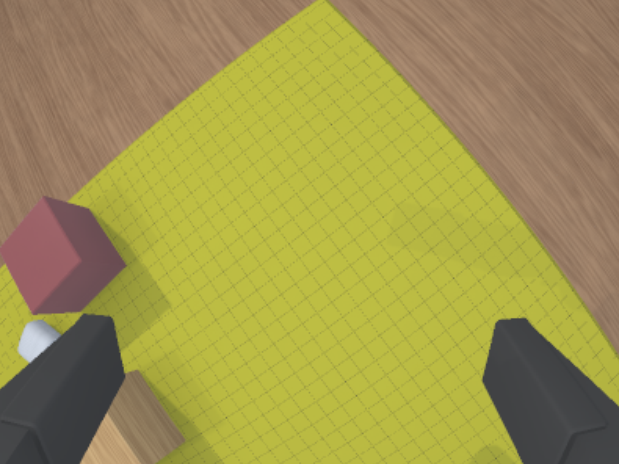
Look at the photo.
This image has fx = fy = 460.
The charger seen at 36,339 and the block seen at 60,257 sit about 2.5 inches from each other.
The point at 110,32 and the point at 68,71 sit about 7.3 inches from each other.
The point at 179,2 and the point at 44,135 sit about 23.1 inches from each other.
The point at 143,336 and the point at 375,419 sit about 5.0 inches from each other.
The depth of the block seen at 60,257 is 7.7 inches.
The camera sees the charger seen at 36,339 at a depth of 8.7 inches.
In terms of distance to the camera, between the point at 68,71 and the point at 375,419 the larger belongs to the point at 68,71.
